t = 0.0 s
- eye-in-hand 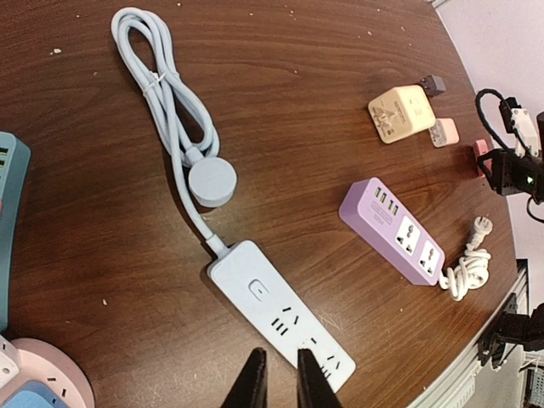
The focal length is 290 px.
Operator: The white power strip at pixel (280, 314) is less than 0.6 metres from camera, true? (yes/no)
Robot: yes
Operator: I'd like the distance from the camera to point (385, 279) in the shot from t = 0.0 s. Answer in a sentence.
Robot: Point (385, 279) in the shot from t = 0.0 s has a depth from the camera of 0.314 metres.
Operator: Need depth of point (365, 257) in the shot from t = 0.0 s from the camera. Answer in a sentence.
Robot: The z-distance from the camera to point (365, 257) in the shot from t = 0.0 s is 0.304 metres.
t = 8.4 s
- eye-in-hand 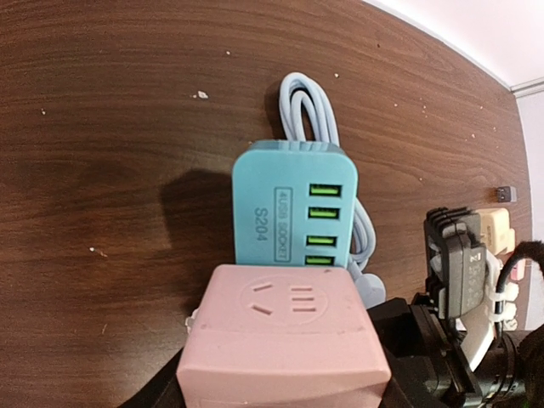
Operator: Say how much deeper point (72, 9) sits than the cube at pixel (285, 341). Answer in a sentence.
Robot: From the camera, point (72, 9) is more distant than the cube at pixel (285, 341) by 0.081 metres.
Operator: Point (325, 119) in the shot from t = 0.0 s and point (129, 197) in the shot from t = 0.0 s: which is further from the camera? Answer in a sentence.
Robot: In terms of distance to the camera, between point (325, 119) in the shot from t = 0.0 s and point (129, 197) in the shot from t = 0.0 s the larger belongs to point (325, 119) in the shot from t = 0.0 s.
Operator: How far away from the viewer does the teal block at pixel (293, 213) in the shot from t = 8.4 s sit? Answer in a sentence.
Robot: Measured from the camera, the teal block at pixel (293, 213) in the shot from t = 8.4 s is 0.115 metres away.
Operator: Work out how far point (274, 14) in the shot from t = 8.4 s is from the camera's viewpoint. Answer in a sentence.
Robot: Point (274, 14) in the shot from t = 8.4 s has a depth from the camera of 0.237 metres.
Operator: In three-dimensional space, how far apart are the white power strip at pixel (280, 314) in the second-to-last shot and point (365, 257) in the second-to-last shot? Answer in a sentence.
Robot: The real-world distance between the white power strip at pixel (280, 314) in the second-to-last shot and point (365, 257) in the second-to-last shot is approximately 0.129 metres.
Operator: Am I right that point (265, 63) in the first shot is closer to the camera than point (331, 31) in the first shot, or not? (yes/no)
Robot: yes
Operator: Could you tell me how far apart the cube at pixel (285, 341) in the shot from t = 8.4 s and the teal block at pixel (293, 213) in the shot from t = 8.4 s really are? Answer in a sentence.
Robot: The estimated distance from the teal block at pixel (293, 213) in the shot from t = 8.4 s to the cube at pixel (285, 341) in the shot from t = 8.4 s is 0.053 metres.
